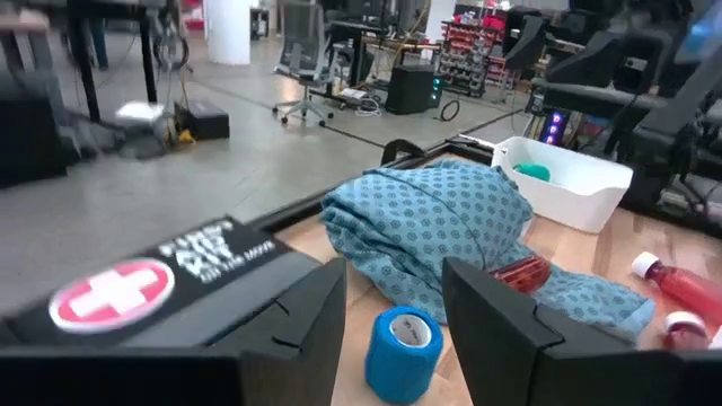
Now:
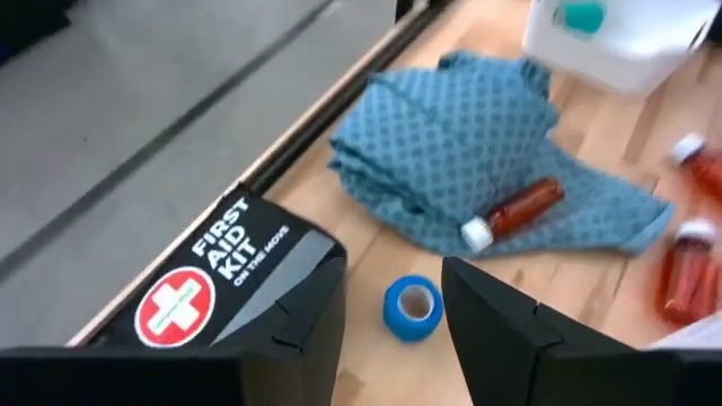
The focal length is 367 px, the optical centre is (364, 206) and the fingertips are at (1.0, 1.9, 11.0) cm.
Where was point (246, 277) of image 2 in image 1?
[216, 275]
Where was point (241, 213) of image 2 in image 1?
[224, 229]
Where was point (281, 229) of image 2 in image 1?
[265, 243]
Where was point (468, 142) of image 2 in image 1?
[456, 210]
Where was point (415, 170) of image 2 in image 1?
[406, 226]
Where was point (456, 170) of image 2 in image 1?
[445, 231]
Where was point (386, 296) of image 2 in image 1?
[376, 326]
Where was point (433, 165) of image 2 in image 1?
[424, 224]
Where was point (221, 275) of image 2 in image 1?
[187, 270]
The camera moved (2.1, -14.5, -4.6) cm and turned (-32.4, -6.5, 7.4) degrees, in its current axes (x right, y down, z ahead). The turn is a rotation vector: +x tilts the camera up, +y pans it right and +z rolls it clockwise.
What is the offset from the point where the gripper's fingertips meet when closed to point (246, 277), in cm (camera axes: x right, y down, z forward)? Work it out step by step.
In image 1: (216, 275)
Lens distortion: small
Without the rotation = (216, 275) rotated by (32.4, 6.5, -7.4) degrees = (254, 78)
Shift in y = 78 - 277 = -199 px
Pixels from centre = 78 - 206 = -128 px
Depth = (focal length * move down - pixels from centre * move ahead) / shift = (367 * (-14.5) - (-128) * (-4.6)) / (-199) = (-5321.5 - 588.8) / (-199) = -5910.3 / (-199) = 29.7 cm
Right of the camera = (x - centre x) * depth / focal length = (246 - 364) * 29.7 / 367 = -9.5 cm
Down from the camera = (y - centre y) * depth / focal length = (277 - 206) * 29.7 / 367 = 5.7 cm
Offset = (right, down, depth) - fingertips = (-9.5, 5.7, 29.7) - (1.0, 1.9, 11.0) = (-10.5, 3.8, 18.7) cm
Would the fingertips close on that exact spot? no
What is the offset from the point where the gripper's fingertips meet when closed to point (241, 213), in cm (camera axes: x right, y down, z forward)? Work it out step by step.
In image 1: (224, 229)
Lens distortion: small
Without the rotation = (224, 229) rotated by (32.4, 6.5, -7.4) degrees = (247, 26)
Shift in y = 26 - 213 = -187 px
Pixels from centre = 26 - 206 = -180 px
Depth = (focal length * move down - pixels from centre * move ahead) / shift = (367 * (-14.5) - (-180) * (-4.6)) / (-187) = (-5321.5 - 828) / (-187) = -6149.5 / (-187) = 32.9 cm
Right of the camera = (x - centre x) * depth / focal length = (241 - 364) * 32.9 / 367 = -11.0 cm
Down from the camera = (y - centre y) * depth / focal length = (213 - 206) * 32.9 / 367 = 0.6 cm
Offset = (right, down, depth) - fingertips = (-11.0, 0.6, 32.9) - (1.0, 1.9, 11.0) = (-12.0, -1.3, 21.9) cm
Would the fingertips close on that exact spot? no
